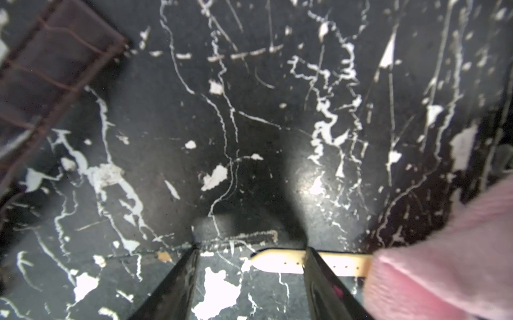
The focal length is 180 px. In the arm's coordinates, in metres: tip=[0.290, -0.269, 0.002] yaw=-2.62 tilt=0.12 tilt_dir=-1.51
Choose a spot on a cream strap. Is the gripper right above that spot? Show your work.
Cream strap: at (280, 264)
Going straight down, the gripper lands at: (252, 248)
Offset right in the image ≈ 0.016 m
Offset up in the image ≈ -0.010 m
Image right, in the arm's axes = (cos(yaw), sin(yaw)) = (cos(-2.62), sin(-2.62)) = (-0.867, -0.498)
Image up, in the arm's axes = (-sin(yaw), cos(yaw)) = (0.498, -0.867)
Move = offset right × image right + offset up × image up = 0.016 × (-0.867, -0.498) + (-0.010) × (0.498, -0.867) = (-0.019, 0.001) m
New position = tip + move = (0.290, -0.269) + (-0.019, 0.001) = (0.271, -0.268) m
Distance to move = √((-0.019)² + 0.001²) = 0.019 m
Lined up (within 0.02 m)? 0.019 < 0.02, so yes
